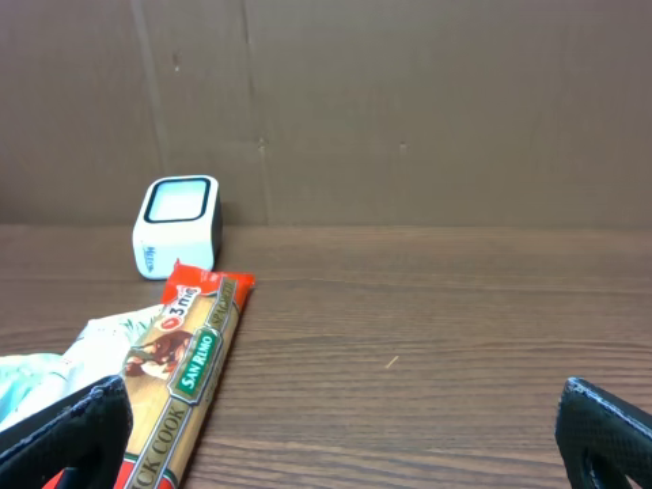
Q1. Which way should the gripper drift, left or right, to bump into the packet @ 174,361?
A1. left

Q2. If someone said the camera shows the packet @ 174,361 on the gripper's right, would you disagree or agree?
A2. disagree

